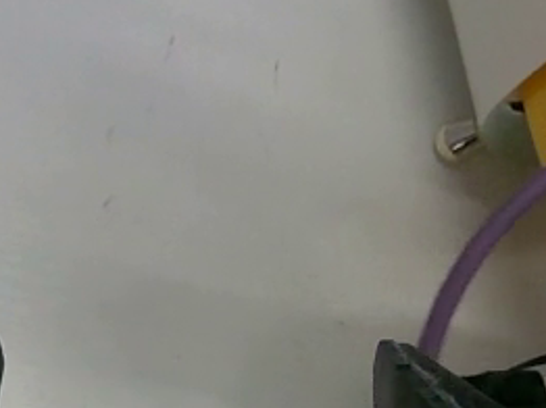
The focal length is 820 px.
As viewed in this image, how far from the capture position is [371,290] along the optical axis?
461 millimetres

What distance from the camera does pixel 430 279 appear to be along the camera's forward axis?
477 millimetres

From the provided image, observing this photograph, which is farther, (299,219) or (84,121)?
(299,219)

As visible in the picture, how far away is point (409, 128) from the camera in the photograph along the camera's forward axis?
1.662ft

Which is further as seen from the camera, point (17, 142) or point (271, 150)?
point (271, 150)

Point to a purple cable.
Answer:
[542,184]

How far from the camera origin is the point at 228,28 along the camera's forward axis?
18.99 inches

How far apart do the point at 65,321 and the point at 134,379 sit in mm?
44

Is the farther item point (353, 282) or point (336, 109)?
point (336, 109)

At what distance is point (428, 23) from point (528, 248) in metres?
0.16

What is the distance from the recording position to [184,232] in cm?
43.0

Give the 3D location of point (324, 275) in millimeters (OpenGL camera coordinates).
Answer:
(27, -40, -452)

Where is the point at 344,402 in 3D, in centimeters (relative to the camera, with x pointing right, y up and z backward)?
(3.8, -10.6, -43.1)

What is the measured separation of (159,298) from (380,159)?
0.16 m

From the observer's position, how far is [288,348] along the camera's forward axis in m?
0.43

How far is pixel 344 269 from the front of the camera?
1.502 feet

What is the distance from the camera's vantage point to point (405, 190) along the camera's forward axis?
491mm

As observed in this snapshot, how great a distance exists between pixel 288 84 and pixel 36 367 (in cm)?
21.8
